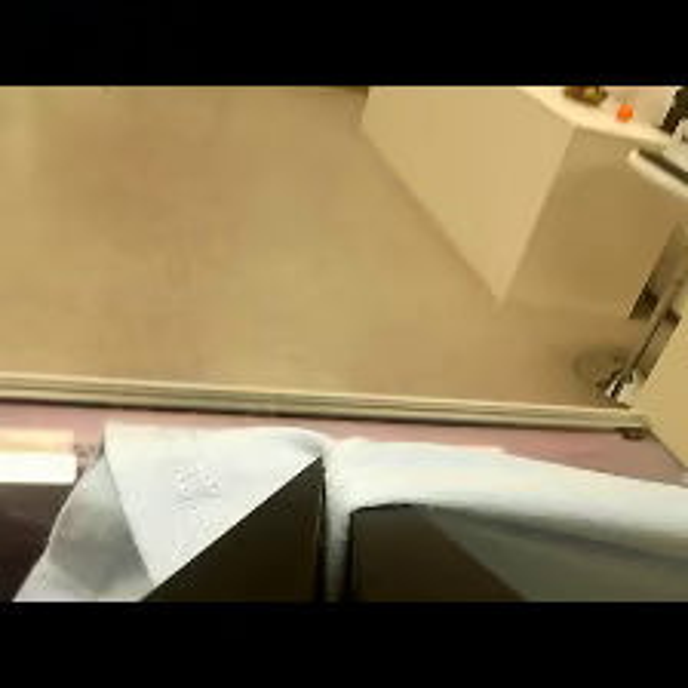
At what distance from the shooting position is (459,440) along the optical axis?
124.2 cm

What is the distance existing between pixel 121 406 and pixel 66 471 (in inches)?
6.55

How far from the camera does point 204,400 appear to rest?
116.7 cm

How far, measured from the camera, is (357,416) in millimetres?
1241

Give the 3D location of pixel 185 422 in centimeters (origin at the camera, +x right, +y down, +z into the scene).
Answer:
(-20.6, 10.1, 111.8)

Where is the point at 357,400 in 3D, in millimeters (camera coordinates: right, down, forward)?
(61, 77, 1263)

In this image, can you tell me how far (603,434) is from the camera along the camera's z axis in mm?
1354

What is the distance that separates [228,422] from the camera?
1148 millimetres

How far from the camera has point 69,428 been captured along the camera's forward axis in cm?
103.2

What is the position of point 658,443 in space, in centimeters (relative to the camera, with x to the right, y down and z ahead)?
(62.9, 16.5, 137.6)

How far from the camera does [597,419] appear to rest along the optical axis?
4.492 ft

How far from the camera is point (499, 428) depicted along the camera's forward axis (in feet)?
4.25

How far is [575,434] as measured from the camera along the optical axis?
4.368 ft
